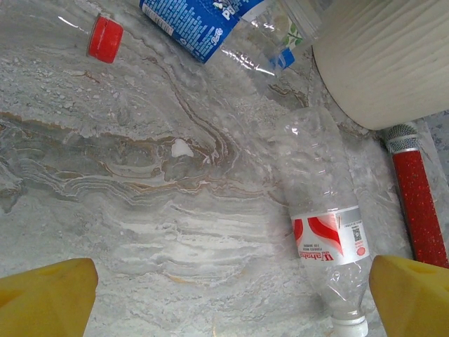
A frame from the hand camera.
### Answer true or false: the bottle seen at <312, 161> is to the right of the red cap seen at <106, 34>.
true

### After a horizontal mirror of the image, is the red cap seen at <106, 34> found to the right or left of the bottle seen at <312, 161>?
right

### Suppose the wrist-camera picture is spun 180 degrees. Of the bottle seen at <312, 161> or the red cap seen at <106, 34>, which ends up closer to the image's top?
the bottle

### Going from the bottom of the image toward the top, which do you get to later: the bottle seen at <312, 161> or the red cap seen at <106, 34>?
the red cap

